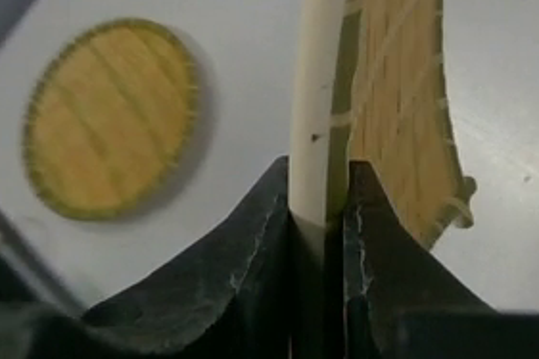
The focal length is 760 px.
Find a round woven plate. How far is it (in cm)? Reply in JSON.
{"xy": [108, 133], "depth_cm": 63.9}
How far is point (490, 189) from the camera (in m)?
0.520
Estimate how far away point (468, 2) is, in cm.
57.3
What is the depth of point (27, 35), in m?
0.726
